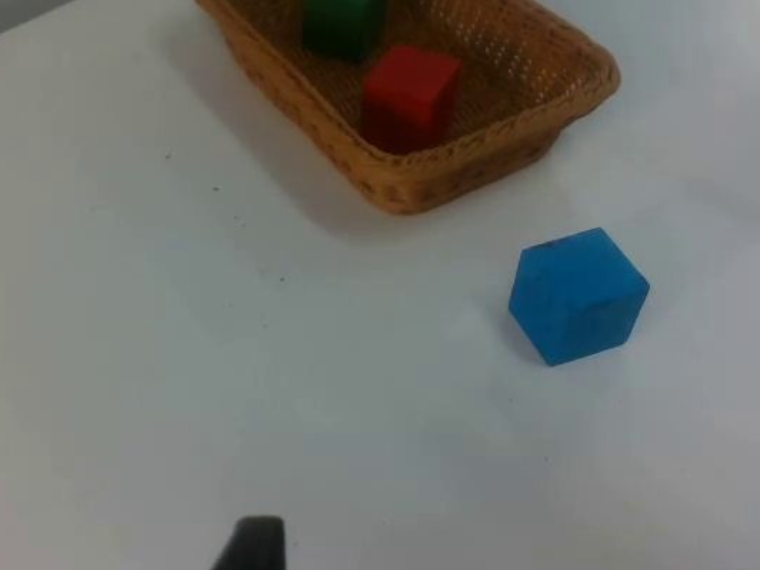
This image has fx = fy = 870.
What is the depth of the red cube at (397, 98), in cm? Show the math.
Actual size: about 6.5 cm
Edge pixels: (362, 92), (454, 108)
Apparent size = sqrt((454 - 362)^2 + (108 - 92)^2) = 93 px
Distance from the camera = focal length * actual size / apparent size = 870 * 6.5 / 93 = 60.8 cm
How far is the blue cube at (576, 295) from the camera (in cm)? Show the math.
Actual size: about 7.2 cm
Edge pixels: (514, 315), (641, 275)
Apparent size = sqrt((641 - 514)^2 + (315 - 275)^2) = 133 px
Distance from the camera = focal length * actual size / apparent size = 870 * 7.2 / 133 = 47.1 cm
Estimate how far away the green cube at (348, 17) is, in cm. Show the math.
Actual size: about 6.3 cm
Edge pixels: (305, 14), (385, 20)
Apparent size = sqrt((385 - 305)^2 + (20 - 14)^2) = 80 px
Distance from the camera = focal length * actual size / apparent size = 870 * 6.3 / 80 = 68.5 cm
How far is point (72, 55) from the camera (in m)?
0.698
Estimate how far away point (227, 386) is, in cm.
48.9
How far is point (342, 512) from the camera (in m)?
0.439
